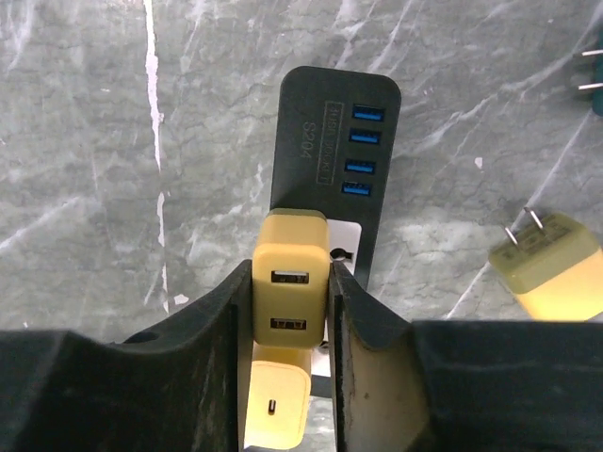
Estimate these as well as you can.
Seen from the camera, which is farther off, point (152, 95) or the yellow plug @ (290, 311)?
Point (152, 95).
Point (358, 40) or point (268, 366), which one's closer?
Point (268, 366).
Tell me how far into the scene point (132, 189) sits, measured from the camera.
About 7.8 in.
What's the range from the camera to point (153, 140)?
About 7.4 in.
